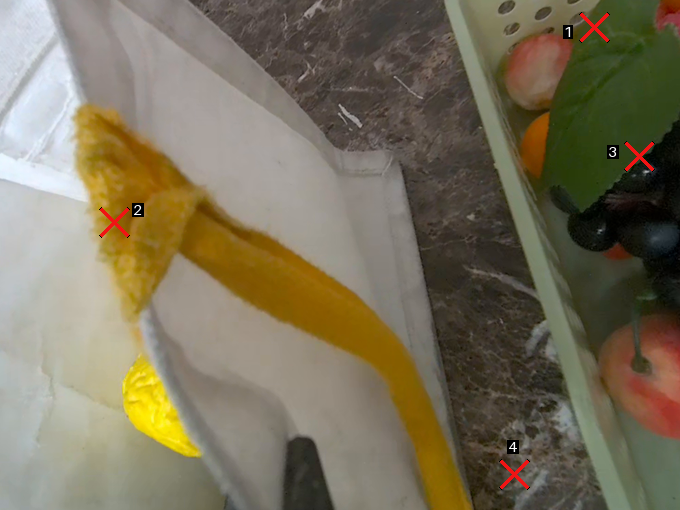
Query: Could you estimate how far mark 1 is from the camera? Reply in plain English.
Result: As far as I can tell, mark 1 is 181 millimeters from the camera.
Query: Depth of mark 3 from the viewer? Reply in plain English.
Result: In this image, the depth of mark 3 is roughly 151 millimeters.
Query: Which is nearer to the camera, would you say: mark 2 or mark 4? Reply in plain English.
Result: Depth-wise, of mark 2 and mark 4, the nearer is mark 2.
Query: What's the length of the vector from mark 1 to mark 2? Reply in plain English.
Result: The direct distance between mark 1 and mark 2 works out to 189 millimeters.
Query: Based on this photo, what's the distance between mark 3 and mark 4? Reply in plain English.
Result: Straight-line distance, mark 3 to mark 4: 153 millimeters.
